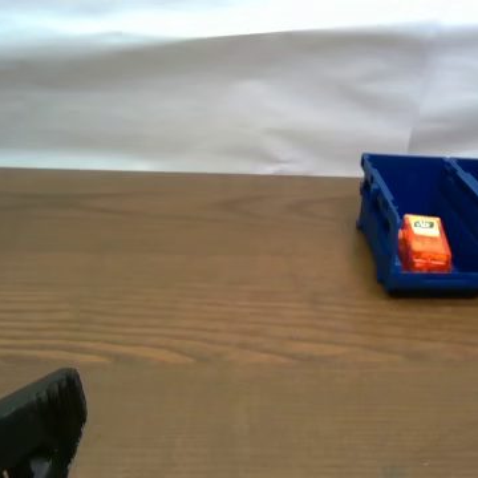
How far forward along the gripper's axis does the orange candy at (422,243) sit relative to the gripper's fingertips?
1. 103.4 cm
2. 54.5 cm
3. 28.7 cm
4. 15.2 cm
3
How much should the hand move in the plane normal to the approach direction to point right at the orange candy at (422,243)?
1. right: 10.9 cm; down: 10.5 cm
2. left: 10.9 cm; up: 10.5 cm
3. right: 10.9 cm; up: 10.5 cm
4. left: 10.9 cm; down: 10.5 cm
1
